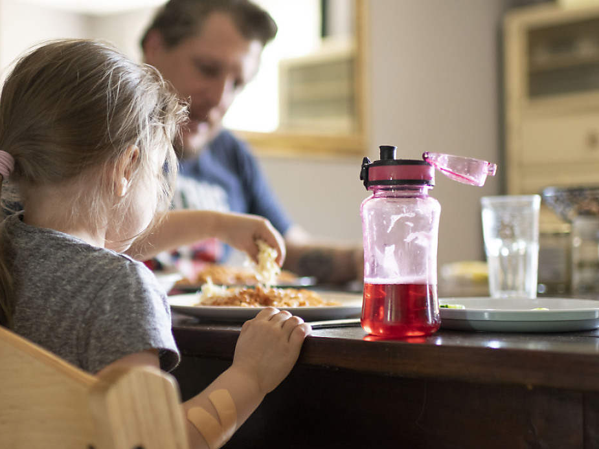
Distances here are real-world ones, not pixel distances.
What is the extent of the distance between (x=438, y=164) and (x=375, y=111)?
2.72m

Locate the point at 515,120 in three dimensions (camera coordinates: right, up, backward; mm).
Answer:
(1117, 540, -4153)

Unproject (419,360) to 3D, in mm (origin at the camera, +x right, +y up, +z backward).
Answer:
(102, -117, -681)

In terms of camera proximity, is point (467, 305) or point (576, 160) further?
point (576, 160)

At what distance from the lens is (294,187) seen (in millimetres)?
3125

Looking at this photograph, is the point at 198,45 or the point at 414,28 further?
the point at 414,28

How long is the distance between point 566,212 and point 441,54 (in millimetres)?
2361

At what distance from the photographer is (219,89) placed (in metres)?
2.02

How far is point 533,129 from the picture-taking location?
4055 millimetres

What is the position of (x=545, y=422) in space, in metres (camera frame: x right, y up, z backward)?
(0.20, -0.16, -0.65)

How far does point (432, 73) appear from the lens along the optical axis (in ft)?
12.5

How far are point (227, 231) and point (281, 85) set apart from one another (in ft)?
6.32

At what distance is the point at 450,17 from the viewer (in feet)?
12.8

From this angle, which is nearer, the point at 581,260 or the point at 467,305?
the point at 467,305

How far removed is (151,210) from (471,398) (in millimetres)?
468

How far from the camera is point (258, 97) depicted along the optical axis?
9.76ft

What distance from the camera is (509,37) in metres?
4.13

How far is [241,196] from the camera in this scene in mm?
2359

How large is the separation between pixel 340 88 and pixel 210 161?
114cm

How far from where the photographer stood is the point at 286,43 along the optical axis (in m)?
3.11

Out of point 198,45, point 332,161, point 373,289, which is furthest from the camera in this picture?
point 332,161

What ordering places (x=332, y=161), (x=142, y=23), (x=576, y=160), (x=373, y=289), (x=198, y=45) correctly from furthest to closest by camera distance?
(x=576, y=160), (x=332, y=161), (x=142, y=23), (x=198, y=45), (x=373, y=289)

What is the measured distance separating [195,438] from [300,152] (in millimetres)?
2453
